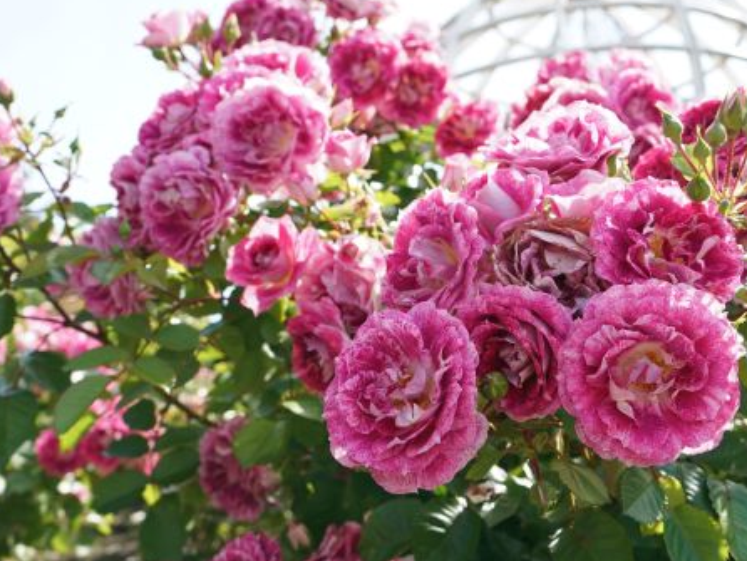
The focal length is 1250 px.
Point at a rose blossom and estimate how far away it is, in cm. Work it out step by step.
Position in the image: (406, 399)
Opposite edges: (396, 493), (417, 305)
Size in the image = √((417 − 396)² + (493 − 305)²) = 189 px
Physical size ≈ 8.1 cm
Distance from the camera = focal length × physical size / size in the image = 1250 × 8.1 / 189 = 53.6 cm
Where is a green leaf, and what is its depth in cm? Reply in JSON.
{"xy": [744, 524], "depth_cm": 63.2}
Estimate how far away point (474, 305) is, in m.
0.545
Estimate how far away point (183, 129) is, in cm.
83.7
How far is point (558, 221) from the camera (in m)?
0.571
